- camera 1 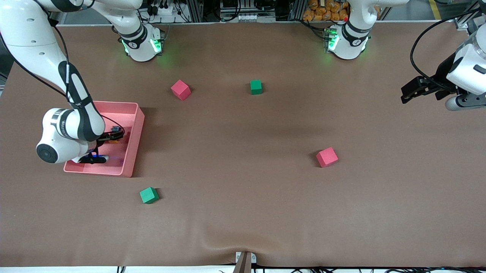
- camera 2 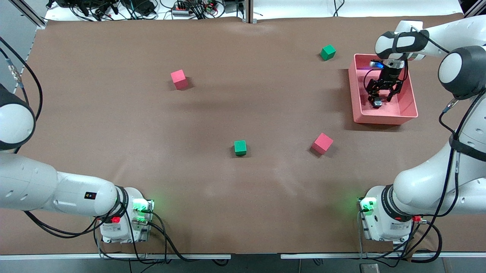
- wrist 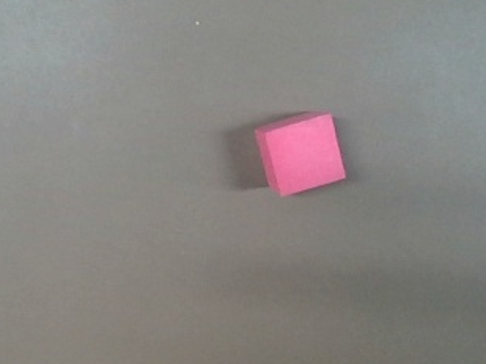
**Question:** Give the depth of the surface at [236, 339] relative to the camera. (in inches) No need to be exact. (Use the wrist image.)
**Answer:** 25 inches

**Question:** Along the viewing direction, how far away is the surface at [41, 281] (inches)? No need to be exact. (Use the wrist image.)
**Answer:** 24 inches

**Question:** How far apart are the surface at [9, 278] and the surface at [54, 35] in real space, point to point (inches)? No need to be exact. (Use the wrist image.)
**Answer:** 10 inches

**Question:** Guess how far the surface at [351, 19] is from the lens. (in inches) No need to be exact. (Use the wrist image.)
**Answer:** 23 inches

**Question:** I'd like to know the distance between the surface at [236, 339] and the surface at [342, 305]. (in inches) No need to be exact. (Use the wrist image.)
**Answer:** 4 inches

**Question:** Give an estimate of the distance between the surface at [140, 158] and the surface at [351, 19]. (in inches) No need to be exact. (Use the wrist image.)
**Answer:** 9 inches

